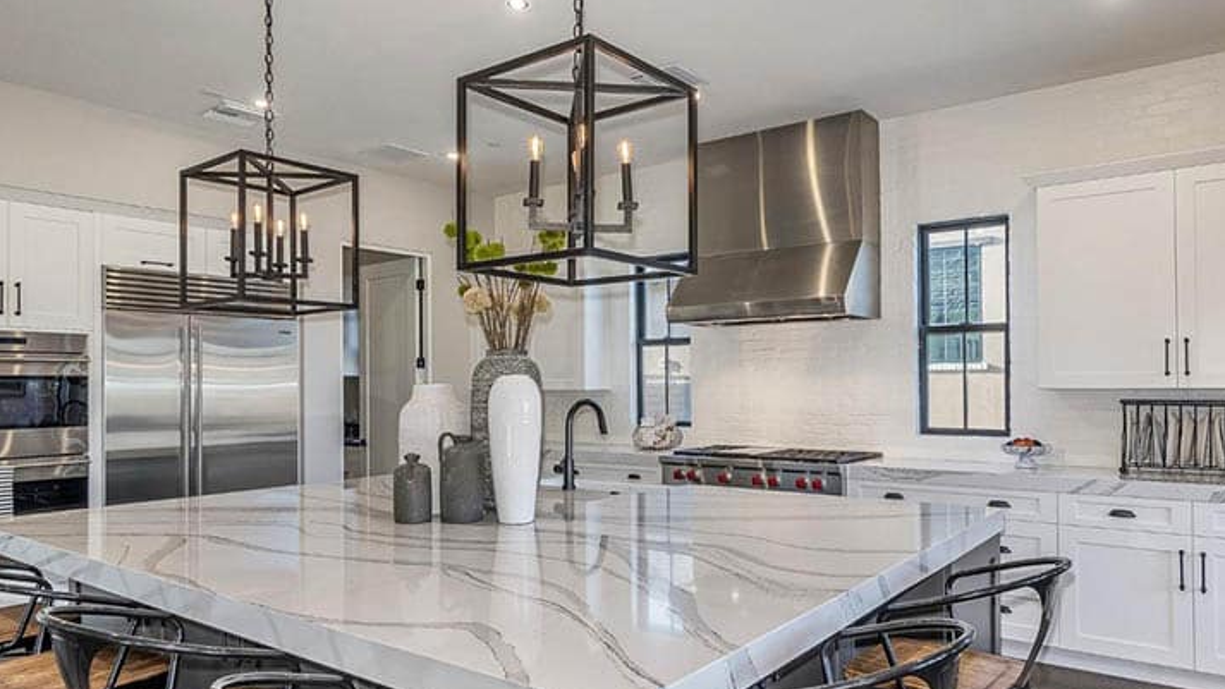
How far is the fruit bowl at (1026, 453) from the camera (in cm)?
429.7
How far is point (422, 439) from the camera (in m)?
2.611
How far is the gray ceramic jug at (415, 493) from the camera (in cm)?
239.8
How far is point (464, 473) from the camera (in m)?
2.410
